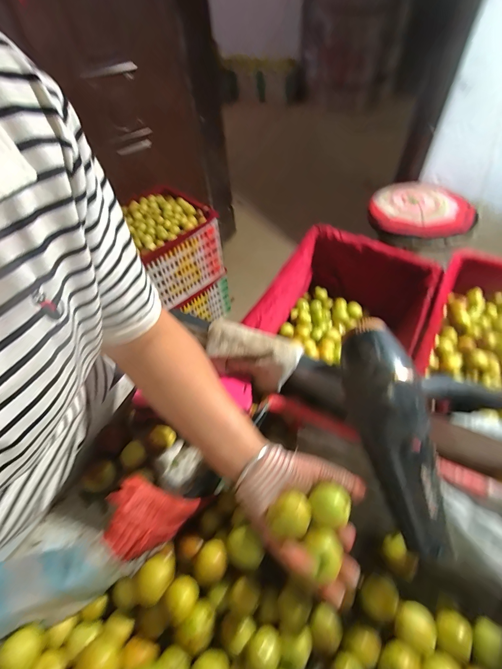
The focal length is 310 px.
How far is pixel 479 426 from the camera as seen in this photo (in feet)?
1.255

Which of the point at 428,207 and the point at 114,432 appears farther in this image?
the point at 428,207

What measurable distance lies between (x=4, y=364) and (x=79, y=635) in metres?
0.307

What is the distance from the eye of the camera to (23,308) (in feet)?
0.612

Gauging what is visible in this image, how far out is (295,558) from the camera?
0.290m

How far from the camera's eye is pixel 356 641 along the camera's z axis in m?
0.297

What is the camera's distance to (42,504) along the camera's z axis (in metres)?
0.318

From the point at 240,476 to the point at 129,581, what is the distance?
0.161 meters

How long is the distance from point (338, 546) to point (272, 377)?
238 millimetres

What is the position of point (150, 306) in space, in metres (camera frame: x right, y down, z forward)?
(-0.106, -0.030, 0.324)

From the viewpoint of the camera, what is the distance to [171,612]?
0.294 m

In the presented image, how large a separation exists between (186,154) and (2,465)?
1450 millimetres

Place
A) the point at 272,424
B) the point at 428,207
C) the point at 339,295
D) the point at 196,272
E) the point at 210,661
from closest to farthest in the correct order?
the point at 210,661
the point at 272,424
the point at 339,295
the point at 428,207
the point at 196,272

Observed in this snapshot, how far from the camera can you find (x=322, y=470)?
1.108 feet

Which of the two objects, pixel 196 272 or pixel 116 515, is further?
pixel 196 272

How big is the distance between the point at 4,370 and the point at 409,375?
0.362m

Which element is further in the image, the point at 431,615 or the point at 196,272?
the point at 196,272

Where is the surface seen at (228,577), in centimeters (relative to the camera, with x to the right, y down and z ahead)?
(-2.3, 25.6, 32.3)

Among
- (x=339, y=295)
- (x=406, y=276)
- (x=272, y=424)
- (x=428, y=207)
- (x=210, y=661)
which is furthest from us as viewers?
(x=428, y=207)

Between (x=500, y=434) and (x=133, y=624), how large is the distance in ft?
1.510

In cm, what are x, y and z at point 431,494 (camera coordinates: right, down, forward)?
(17.4, 15.5, 29.6)

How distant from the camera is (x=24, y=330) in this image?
0.190 m

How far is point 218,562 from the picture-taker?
12.68 inches
